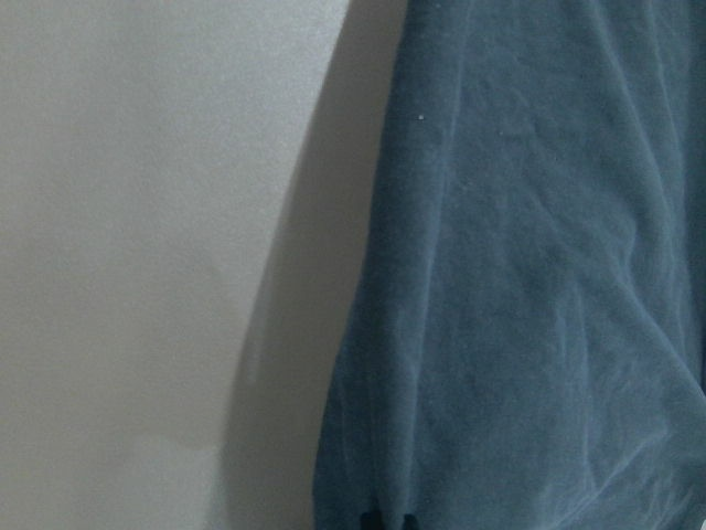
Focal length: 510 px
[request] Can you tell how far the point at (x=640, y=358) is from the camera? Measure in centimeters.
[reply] That's 24.0 cm.
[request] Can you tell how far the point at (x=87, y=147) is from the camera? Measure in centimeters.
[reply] That's 12.6 cm.
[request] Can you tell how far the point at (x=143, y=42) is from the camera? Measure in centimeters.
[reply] That's 13.0 cm.
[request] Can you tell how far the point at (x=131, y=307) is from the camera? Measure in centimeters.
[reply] That's 13.6 cm.
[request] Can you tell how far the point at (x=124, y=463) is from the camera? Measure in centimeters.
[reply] That's 14.0 cm.
